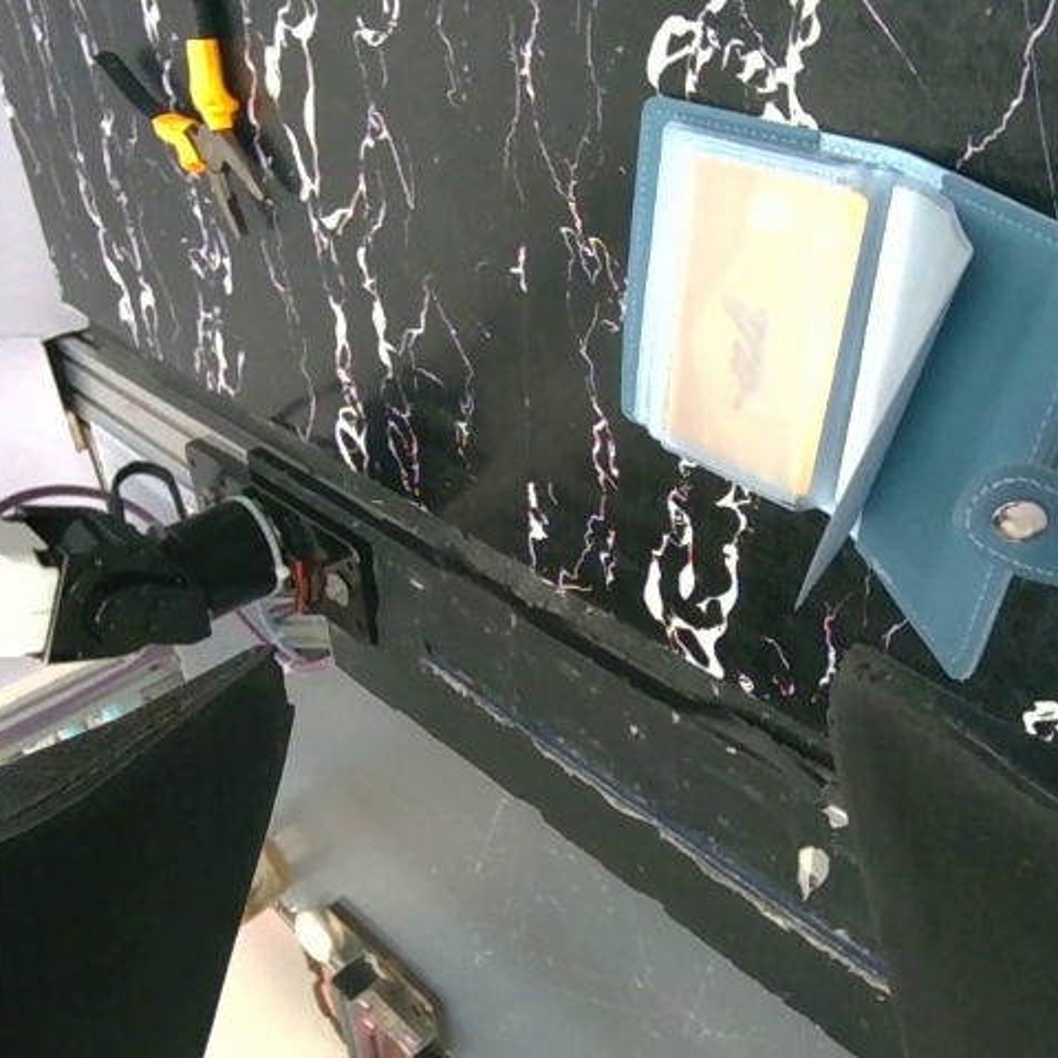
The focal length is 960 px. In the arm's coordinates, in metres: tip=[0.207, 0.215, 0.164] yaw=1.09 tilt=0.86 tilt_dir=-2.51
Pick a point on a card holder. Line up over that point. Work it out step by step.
Card holder: pixel (973, 508)
Spot straight below the gripper: (929, 438)
Offset right in the image ~ 0.028 m
Offset up in the image ~ 0.008 m, ignoring height (the point only appears below the landing spot because of the viewpoint)
Image right, in the arm's axes = (cos(yaw), sin(yaw)) = (cos(1.09), sin(1.09)) = (0.462, 0.887)
Image up, in the arm's axes = (-sin(yaw), cos(yaw)) = (-0.887, 0.462)
Move = offset right * image right + offset up * image up = 0.028 * (0.462, 0.887) + 0.008 * (-0.887, 0.462) = (0.006, 0.029) m
New position = tip + move = (0.207, 0.215) + (0.006, 0.029) = (0.213, 0.244) m
Length of the move = sqrt(0.006**2 + 0.029**2) = 0.030 m
Lined up before moving (within 0.02 m)? 0.030 >= 0.02, so no
